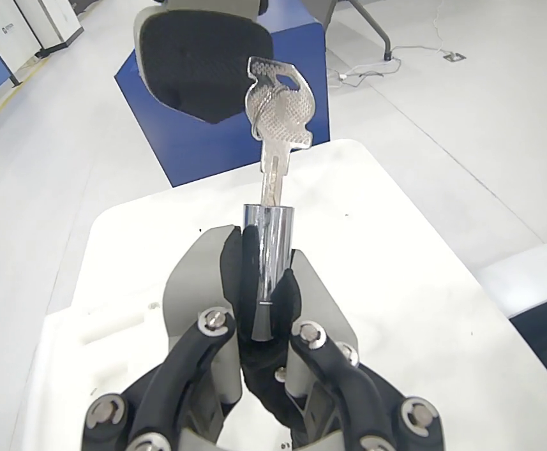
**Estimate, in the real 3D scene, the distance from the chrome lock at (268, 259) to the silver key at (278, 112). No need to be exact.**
roughly 0.05 meters

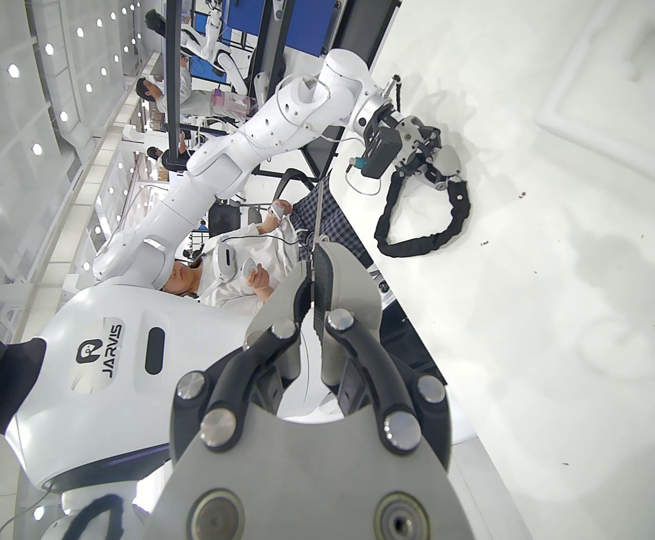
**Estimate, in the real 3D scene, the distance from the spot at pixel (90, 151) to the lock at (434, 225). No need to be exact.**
roughly 6.32 meters

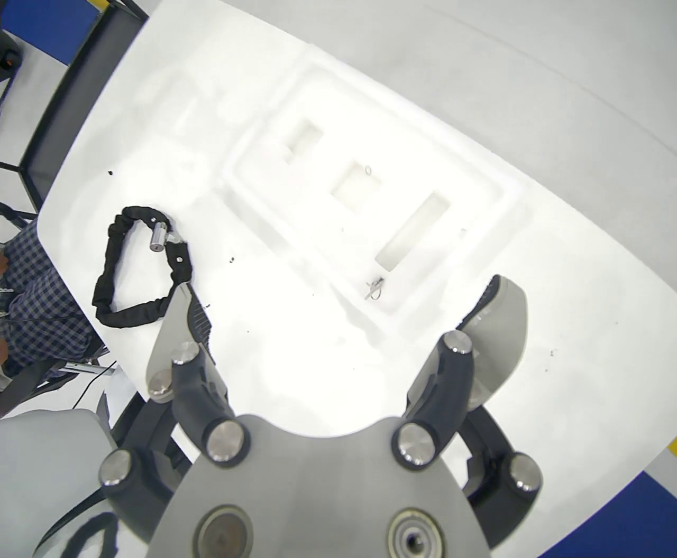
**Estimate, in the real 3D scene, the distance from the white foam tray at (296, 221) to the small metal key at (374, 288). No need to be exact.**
roughly 0.12 meters

